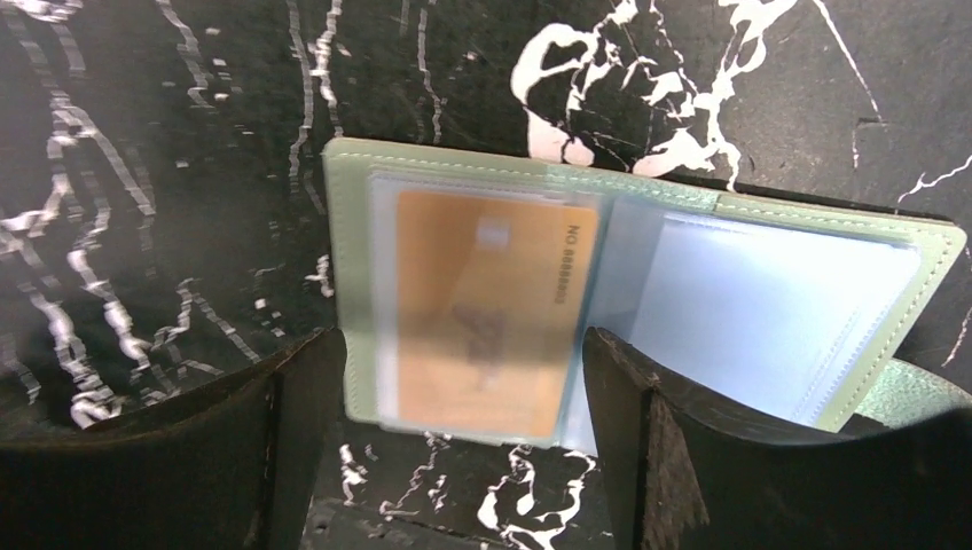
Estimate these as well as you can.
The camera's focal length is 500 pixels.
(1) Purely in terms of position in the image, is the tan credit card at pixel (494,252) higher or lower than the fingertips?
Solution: Higher
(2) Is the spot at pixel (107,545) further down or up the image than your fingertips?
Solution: Down
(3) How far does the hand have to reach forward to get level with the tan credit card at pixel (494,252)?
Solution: ~0.015 m
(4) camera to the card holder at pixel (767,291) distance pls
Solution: ~0.134 m
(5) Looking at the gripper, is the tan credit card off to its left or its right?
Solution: Right
